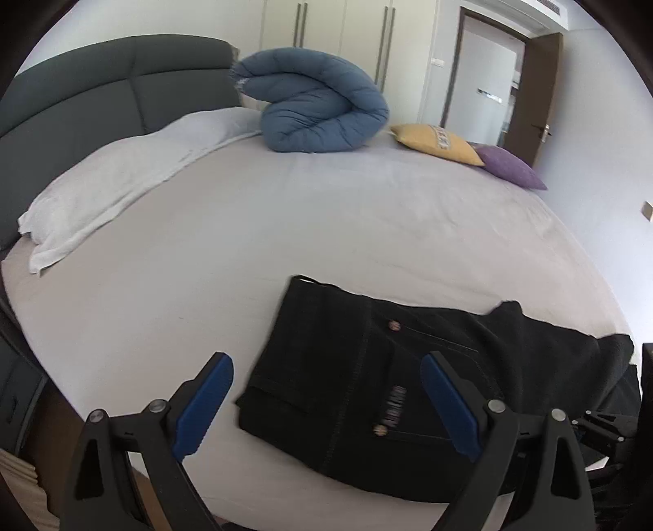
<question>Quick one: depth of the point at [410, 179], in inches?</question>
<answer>27.5</answer>
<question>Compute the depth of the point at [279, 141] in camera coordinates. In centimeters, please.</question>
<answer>77.0</answer>
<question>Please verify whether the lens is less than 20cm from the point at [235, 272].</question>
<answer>no</answer>
